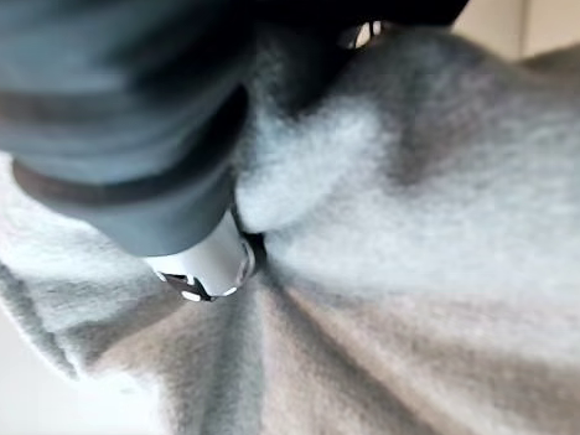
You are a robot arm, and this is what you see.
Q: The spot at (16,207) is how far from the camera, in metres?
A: Maybe 0.085m.
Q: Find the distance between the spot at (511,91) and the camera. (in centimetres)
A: 7.2cm from the camera.
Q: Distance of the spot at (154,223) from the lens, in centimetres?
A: Depth: 7.8cm.
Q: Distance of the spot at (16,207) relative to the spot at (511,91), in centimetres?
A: approx 10.3cm
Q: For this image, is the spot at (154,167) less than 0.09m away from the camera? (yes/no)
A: yes
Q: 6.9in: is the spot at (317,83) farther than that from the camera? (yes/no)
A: no
